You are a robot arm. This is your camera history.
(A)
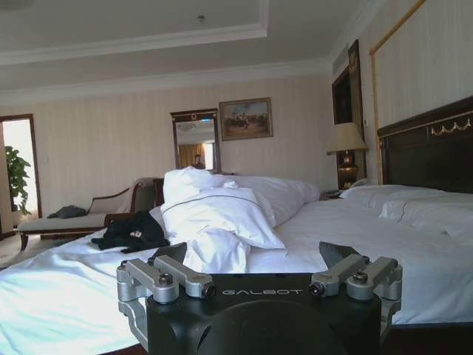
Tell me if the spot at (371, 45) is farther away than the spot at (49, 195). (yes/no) No
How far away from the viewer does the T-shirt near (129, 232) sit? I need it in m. About 1.30 m
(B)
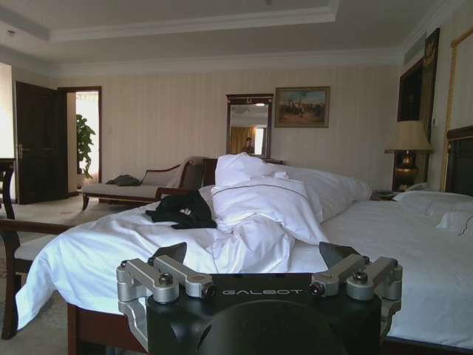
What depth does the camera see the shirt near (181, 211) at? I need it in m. About 1.36 m
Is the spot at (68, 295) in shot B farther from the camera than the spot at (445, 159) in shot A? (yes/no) No
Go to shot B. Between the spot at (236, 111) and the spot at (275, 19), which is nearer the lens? The spot at (275, 19)
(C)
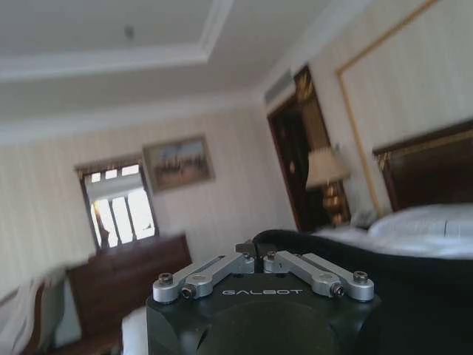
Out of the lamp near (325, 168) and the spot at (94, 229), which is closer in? The lamp near (325, 168)
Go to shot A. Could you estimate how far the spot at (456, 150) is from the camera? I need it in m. About 1.68 m
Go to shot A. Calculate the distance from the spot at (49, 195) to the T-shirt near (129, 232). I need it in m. About 4.22 m
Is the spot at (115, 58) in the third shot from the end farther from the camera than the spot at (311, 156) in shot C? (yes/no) Yes
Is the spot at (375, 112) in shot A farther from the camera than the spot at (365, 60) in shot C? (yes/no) Yes
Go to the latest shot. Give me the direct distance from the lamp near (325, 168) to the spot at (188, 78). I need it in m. About 1.73 m
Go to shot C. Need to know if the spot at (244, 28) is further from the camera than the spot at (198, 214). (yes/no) No
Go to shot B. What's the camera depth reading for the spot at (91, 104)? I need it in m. About 5.30 m
